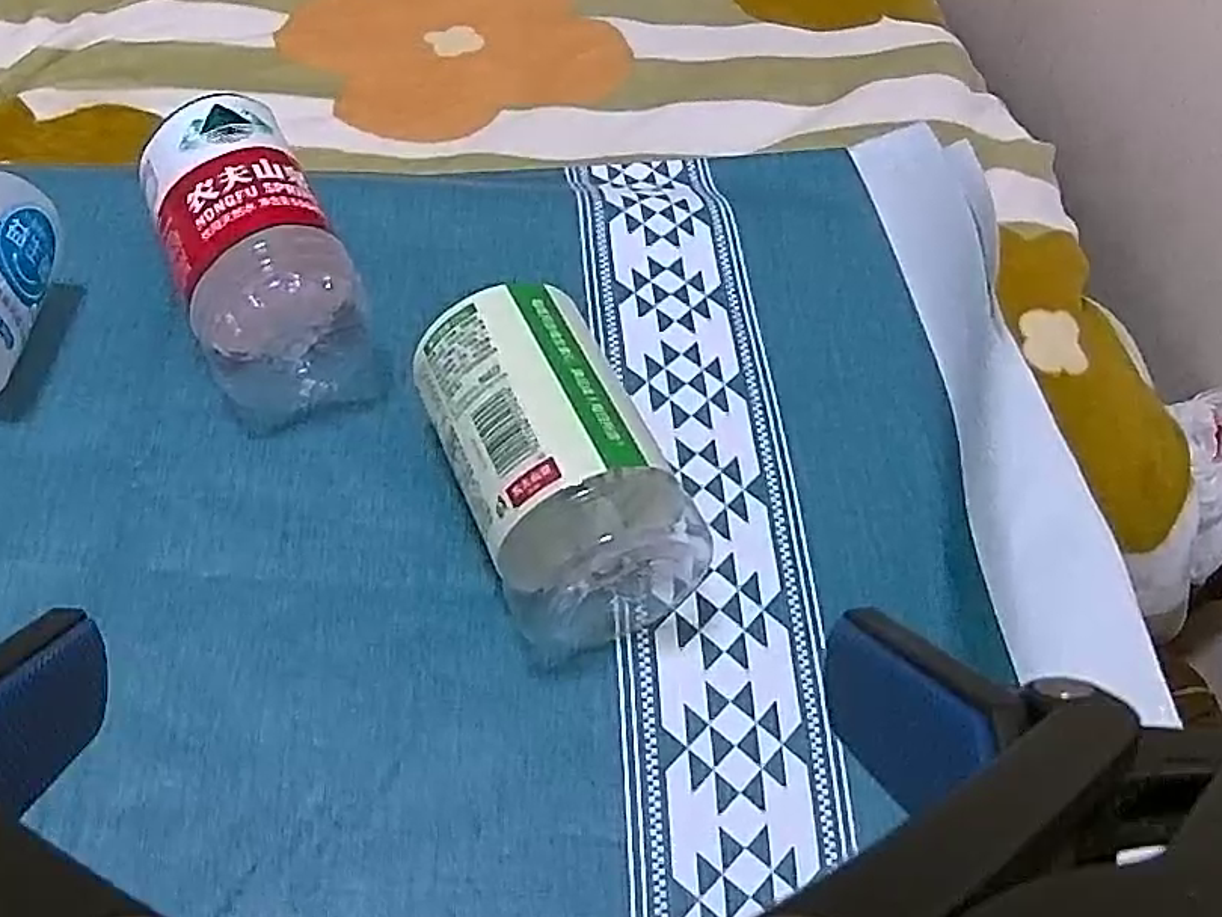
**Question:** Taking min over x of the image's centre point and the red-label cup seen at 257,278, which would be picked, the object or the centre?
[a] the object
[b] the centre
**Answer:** [a] the object

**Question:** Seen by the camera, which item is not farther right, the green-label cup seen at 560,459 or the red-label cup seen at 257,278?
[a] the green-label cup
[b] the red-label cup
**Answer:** [b] the red-label cup

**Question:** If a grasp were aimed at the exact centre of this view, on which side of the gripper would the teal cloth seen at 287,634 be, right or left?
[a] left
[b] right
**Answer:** [a] left

